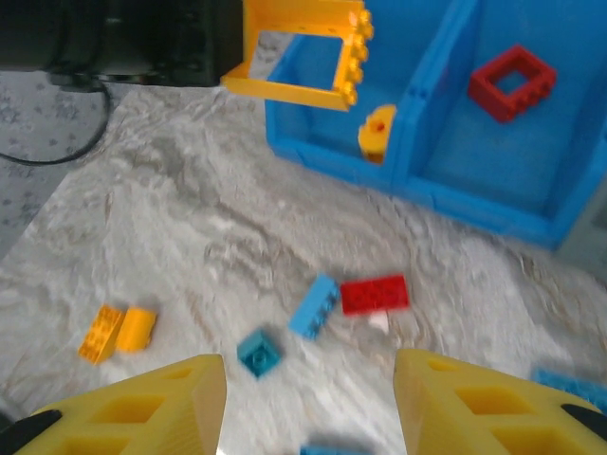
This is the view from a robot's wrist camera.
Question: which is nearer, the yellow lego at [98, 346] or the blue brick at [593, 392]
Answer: The blue brick sits closer.

